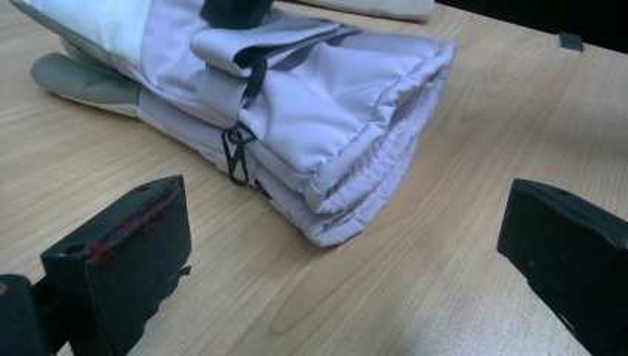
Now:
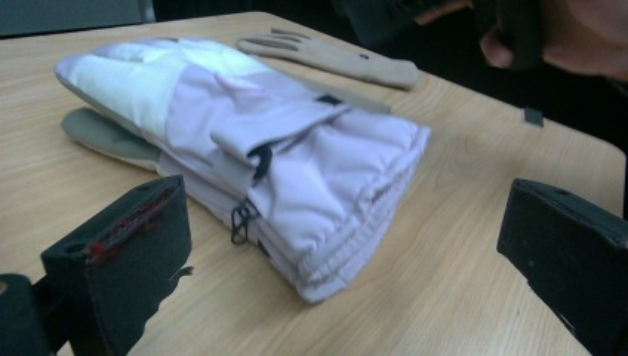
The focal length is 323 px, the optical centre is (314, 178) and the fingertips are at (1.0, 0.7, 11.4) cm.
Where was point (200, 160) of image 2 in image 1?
[181, 87]
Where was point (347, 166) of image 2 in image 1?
[359, 77]
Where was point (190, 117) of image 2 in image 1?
[171, 40]
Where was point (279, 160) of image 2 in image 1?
[276, 74]
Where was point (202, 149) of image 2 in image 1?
[183, 74]
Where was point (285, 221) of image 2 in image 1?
[285, 136]
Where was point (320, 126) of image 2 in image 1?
[324, 42]
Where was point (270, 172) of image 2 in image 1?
[265, 86]
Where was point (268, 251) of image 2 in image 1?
[268, 190]
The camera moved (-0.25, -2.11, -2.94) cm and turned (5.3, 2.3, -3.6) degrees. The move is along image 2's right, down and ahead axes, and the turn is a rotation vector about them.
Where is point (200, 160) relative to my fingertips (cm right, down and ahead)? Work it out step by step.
Match in image 1: (181, 87)
Lens distortion: small
Without the rotation = (181, 87) rotated by (-5.3, -2.3, 3.6) degrees = (174, 109)
Disparity in y = 109 - 160 = -51 px
Pixels from centre = 109 - 178 = -69 px
Depth = (focal length * move down - pixels from centre * move ahead) / disparity = (323 * (-2.11) - (-69) * (-2.94)) / (-51) = (-681.53 - 202.86) / (-51) = -884.39 / (-51) = 17.3 cm
Right of the camera = (x - centre x) * depth / focal length = (200 - 314) * 17.3 / 323 = -6.1 cm
Down from the camera = (y - centre y) * depth / focal length = (160 - 178) * 17.3 / 323 = -1.0 cm
Offset = (right, down, depth) - fingertips = (-6.1, -1.0, 17.3) - (1.0, 0.7, 11.4) = (-7.1, -1.7, 5.9) cm
Would closing now pinch that exact spot? no
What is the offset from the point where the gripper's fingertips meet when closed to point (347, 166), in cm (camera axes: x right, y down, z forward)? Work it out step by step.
Match in image 1: (359, 77)
Lens distortion: small
Without the rotation = (359, 77) rotated by (-5.3, -2.3, 3.6) degrees = (350, 112)
Disparity in y = 112 - 166 = -54 px
Pixels from centre = 112 - 178 = -66 px
Depth = (focal length * move down - pixels from centre * move ahead) / disparity = (323 * (-2.11) - (-66) * (-2.94)) / (-54) = (-681.53 - 194.04) / (-54) = -875.57 / (-54) = 16.2 cm
Right of the camera = (x - centre x) * depth / focal length = (347 - 314) * 16.2 / 323 = 1.7 cm
Down from the camera = (y - centre y) * depth / focal length = (166 - 178) * 16.2 / 323 = -0.6 cm
Offset = (right, down, depth) - fingertips = (1.7, -0.6, 16.2) - (1.0, 0.7, 11.4) = (0.7, -1.3, 4.8) cm
Would closing now pinch that exact spot? no
